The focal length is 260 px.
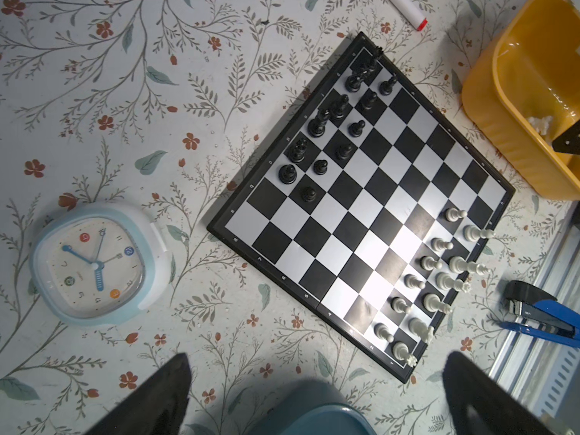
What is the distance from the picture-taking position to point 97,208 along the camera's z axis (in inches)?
9.70

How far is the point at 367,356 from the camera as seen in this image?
304 millimetres

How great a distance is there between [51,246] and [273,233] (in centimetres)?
19.1

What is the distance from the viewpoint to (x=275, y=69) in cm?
30.7

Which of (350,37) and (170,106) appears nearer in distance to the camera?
(170,106)

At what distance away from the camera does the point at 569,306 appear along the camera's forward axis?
33.9 cm

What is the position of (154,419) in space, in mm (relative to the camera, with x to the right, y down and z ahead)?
(-38, 54, 78)

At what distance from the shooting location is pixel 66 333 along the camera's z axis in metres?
0.272

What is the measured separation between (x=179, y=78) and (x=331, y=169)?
0.188 meters

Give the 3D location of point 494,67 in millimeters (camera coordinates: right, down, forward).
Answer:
(230, -158, 269)

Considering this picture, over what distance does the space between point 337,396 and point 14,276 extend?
331 mm

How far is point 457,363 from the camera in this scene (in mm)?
81

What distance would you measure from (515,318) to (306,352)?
0.298 metres

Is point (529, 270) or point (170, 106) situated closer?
point (170, 106)

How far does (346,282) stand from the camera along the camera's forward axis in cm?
28.9

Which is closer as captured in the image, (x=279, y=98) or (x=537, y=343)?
(x=279, y=98)

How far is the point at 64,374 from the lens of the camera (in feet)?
0.887

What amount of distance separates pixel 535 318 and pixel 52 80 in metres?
0.610

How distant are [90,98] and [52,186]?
0.293 ft

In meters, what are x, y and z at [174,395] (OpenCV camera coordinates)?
(-0.037, 0.054, 0.088)

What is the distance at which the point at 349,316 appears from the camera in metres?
0.288
